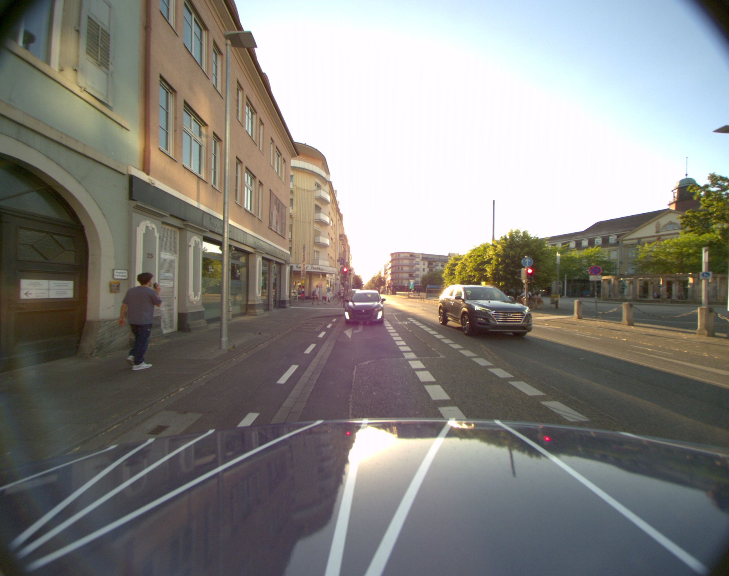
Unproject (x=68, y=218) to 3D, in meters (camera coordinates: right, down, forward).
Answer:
(-5.49, -1.33, 4.72)

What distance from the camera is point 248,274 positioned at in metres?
12.2

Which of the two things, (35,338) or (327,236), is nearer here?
(35,338)

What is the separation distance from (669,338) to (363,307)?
11.4 meters

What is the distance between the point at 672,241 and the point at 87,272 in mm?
73301

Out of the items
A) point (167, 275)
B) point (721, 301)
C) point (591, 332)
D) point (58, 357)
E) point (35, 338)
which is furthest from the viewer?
point (721, 301)

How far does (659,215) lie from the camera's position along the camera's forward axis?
229 feet

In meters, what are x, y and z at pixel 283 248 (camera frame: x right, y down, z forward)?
(-5.40, -2.77, 16.70)

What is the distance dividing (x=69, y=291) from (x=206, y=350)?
263cm

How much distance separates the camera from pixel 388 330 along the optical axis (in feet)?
32.7

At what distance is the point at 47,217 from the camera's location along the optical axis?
4948 millimetres

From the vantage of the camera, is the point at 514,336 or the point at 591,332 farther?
the point at 591,332

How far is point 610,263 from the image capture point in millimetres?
66758

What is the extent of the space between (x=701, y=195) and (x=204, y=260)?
2177 centimetres

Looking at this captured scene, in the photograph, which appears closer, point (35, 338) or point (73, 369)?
point (35, 338)

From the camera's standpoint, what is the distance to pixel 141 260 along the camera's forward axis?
585cm

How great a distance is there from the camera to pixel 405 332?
9558 millimetres

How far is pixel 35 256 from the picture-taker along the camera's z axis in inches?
198

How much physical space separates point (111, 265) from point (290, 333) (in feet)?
16.3

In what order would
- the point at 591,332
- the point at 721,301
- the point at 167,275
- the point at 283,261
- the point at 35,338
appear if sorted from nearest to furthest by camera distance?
the point at 35,338, the point at 167,275, the point at 591,332, the point at 283,261, the point at 721,301

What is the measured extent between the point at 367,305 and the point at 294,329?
3429 mm

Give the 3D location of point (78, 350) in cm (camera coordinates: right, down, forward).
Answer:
(-547, 112, 487)

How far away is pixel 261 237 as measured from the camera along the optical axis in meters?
13.2
